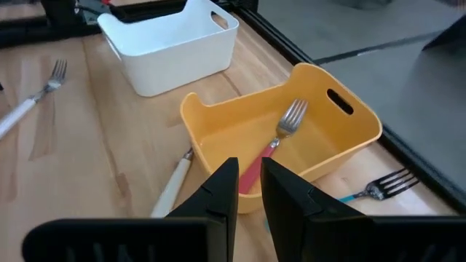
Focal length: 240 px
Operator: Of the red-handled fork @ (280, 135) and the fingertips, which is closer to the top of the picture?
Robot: The red-handled fork @ (280, 135) is closer to the top edge than the fingertips.
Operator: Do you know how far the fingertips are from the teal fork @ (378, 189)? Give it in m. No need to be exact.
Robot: My estimate: 0.25 m.
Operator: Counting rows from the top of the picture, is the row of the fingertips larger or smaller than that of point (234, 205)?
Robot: The row number is smaller for the fingertips.
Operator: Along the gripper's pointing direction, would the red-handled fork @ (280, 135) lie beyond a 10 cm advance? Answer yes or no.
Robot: yes
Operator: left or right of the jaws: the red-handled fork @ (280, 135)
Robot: My answer: right.
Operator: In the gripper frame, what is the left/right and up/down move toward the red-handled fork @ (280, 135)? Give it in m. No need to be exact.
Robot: It's 0.06 m right and 0.07 m down.
